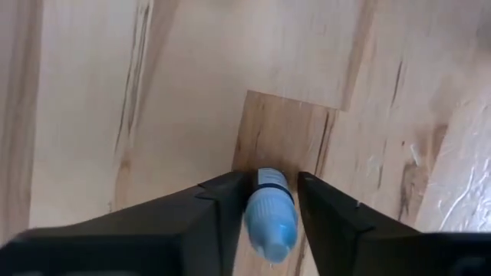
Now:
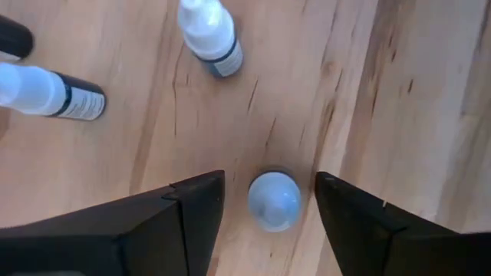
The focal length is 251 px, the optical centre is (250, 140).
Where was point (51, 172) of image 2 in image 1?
[260, 27]
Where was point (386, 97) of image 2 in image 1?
out of view
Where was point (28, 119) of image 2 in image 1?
out of view
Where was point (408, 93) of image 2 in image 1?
out of view
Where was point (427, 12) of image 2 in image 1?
out of view
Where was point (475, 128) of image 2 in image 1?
out of view
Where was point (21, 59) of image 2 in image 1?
out of view
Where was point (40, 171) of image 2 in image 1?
[245, 25]
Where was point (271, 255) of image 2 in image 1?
out of view
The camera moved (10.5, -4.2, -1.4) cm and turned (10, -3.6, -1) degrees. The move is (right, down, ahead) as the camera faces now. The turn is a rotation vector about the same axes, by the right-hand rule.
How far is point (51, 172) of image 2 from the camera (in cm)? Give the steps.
Match in image 1: (260, 27)
Lens distortion: small
Corrected for the turn = (260, 27) rotated by (-10, 3.6, 1) degrees = (276, 76)
Parallax in x = 276 - 51 = 225 px
Pixels from centre = 276 - 250 = 26 px
Depth = (focal length * move right - pixels from centre * move ahead) / parallax = (251 * 10.5 - 26 * (-1.4)) / 225 = (2635.5 - (-36.4)) / 225 = 2671.9 / 225 = 11.9 cm
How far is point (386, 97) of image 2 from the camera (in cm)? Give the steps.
Match in image 1: out of view, so can't triangulate
Depth by eye ~ 10.5 cm
